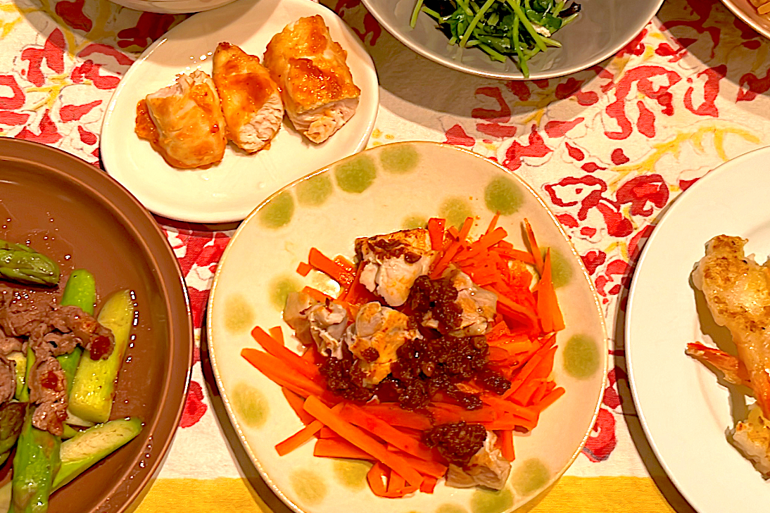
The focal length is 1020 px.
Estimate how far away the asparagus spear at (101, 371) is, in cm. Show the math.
Opposite edges: (120, 290), (85, 420)
True size ≈ 4.9 cm
Size in the image = √((120 − 85)² + (420 − 290)²) = 135 px
Distance = focal length × true size ÷ size in the image = 1020 × 4.9 ÷ 135 = 37.0 cm
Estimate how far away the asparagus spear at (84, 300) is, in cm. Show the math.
Opposite edges: (89, 271), (68, 390)
True size ≈ 4.5 cm
Size in the image = √((89 − 68)² + (390 − 271)²) = 121 px
Distance = focal length × true size ÷ size in the image = 1020 × 4.5 ÷ 121 = 37.9 cm
